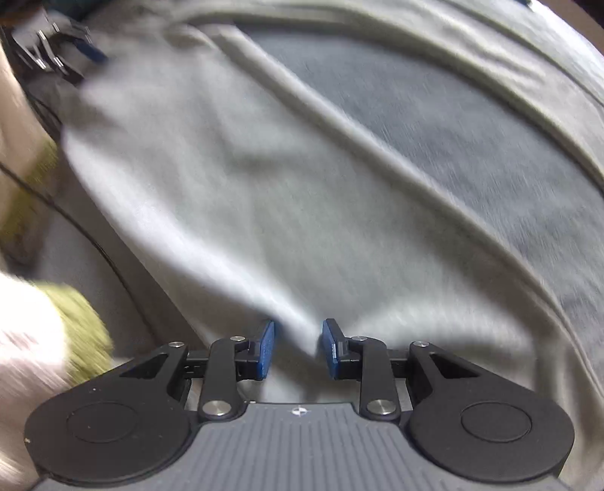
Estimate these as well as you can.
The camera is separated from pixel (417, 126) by 0.20 m.
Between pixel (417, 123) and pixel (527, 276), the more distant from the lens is pixel (417, 123).
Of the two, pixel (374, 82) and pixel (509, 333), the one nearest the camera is pixel (509, 333).
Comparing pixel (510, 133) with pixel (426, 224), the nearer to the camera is pixel (426, 224).
